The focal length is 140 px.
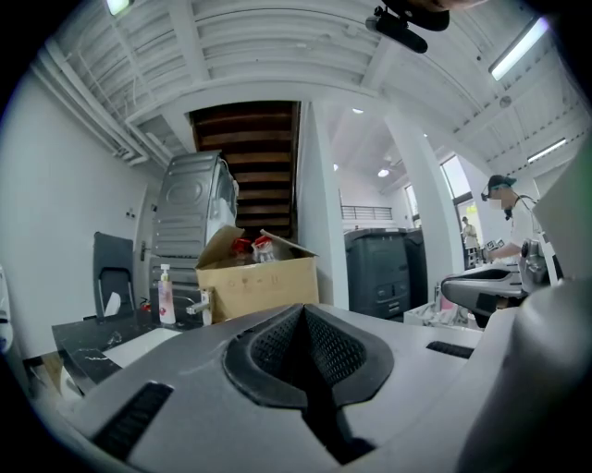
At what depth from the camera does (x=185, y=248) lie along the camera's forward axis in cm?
77.1

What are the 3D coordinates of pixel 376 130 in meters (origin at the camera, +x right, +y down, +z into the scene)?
(2.073, -2.828, 2.961)

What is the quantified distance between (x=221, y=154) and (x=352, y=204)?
5.21 meters

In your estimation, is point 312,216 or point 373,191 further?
point 373,191

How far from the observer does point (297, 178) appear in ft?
6.84

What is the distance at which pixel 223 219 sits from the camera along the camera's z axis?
1.00m

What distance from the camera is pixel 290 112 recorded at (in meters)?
1.26

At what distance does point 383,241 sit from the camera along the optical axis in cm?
96.9

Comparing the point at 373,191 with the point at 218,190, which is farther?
the point at 373,191

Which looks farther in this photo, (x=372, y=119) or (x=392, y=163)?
(x=392, y=163)

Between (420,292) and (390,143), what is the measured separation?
174.39 inches

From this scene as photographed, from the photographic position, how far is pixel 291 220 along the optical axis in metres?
2.45

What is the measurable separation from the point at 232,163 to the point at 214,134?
1.495 feet

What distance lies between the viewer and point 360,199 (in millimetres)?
5408

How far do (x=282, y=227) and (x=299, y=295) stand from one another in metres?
1.90

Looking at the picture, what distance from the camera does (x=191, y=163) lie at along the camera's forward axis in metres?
0.86

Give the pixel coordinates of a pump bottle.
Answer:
[166, 296]

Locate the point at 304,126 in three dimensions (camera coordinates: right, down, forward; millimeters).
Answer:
(71, -1325, 1438)
